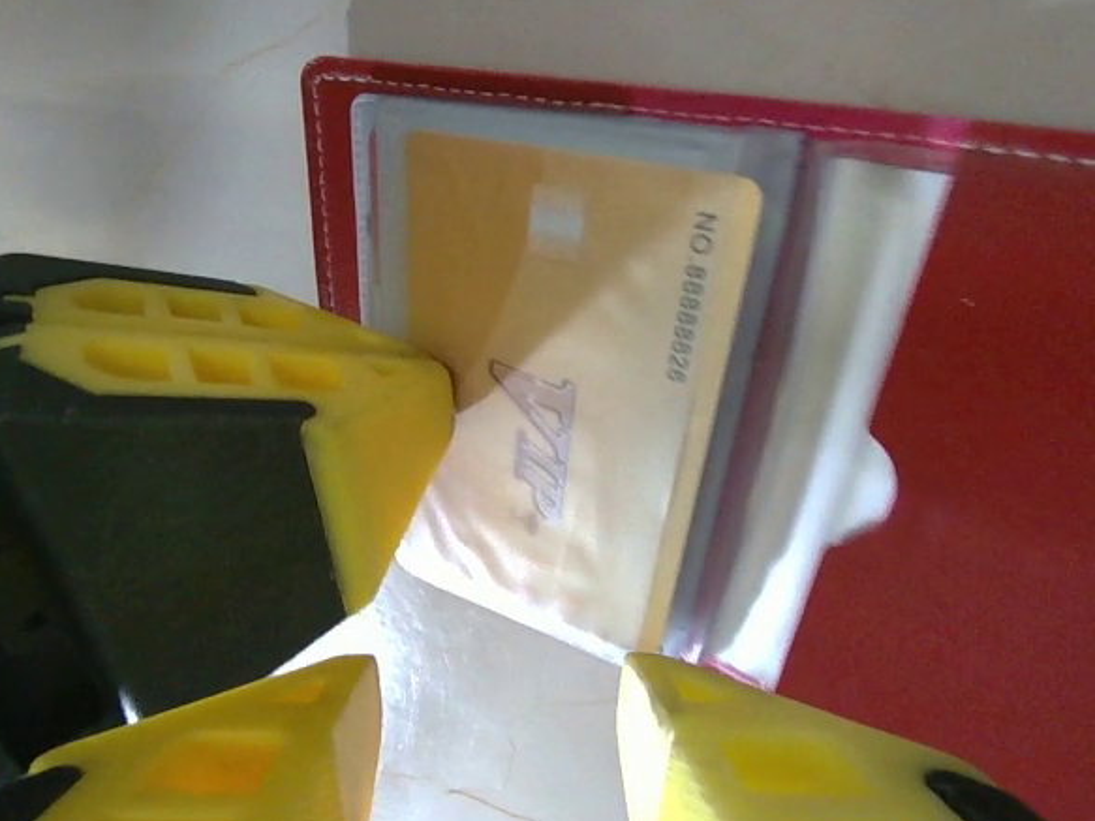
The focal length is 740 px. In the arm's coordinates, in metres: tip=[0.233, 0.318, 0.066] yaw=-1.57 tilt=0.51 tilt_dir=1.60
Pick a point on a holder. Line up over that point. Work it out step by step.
Holder: at (1002, 389)
Where the gripper would land: (618, 526)
Offset right in the image ~ 0.047 m
Offset up in the image ~ 0.035 m
Image right, in the arm's axes = (cos(yaw), sin(yaw)) = (cos(-1.57), sin(-1.57)) = (0.001, -1.000)
Image up, in the arm's axes = (-sin(yaw), cos(yaw)) = (1.000, 0.001)
Move = offset right * image right + offset up * image up = 0.047 * (0.001, -1.000) + 0.035 * (1.000, 0.001) = (0.035, -0.047) m
New position = tip + move = (0.233, 0.318) + (0.035, -0.047) = (0.268, 0.271) m
Distance to move = sqrt(0.035**2 + (-0.047)**2) = 0.059 m
Lined up to begin with (within 0.02 m)? 0.059 >= 0.02, so no
